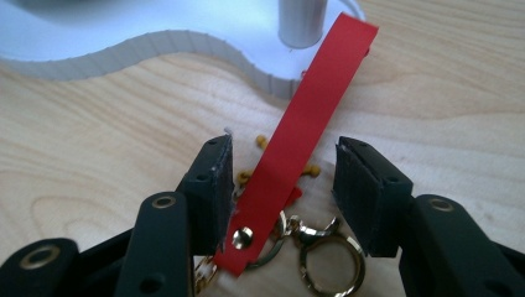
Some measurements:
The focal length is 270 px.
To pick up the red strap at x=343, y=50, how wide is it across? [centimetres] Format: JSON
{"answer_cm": 1.5}
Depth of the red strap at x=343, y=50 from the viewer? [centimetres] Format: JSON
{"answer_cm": 10.0}
